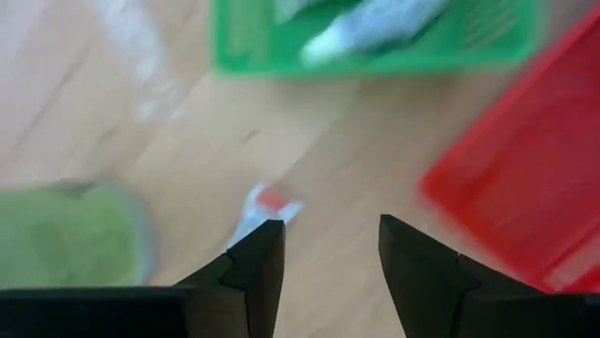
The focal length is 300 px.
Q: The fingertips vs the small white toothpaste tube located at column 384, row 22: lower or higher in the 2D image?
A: The fingertips are lower in the 2D image.
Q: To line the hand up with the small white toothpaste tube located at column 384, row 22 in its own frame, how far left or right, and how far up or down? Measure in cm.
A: Aligning the claw with the small white toothpaste tube located at column 384, row 22 in the gripper's own frame takes 4 cm right and 8 cm up.
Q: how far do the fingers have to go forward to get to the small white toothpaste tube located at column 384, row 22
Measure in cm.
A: Depth-wise, along the approach, the small white toothpaste tube located at column 384, row 22 lies in front of the fingers by 10 cm.
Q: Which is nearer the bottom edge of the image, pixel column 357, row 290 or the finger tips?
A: Pixel column 357, row 290 is closer to the bottom edge than the finger tips.
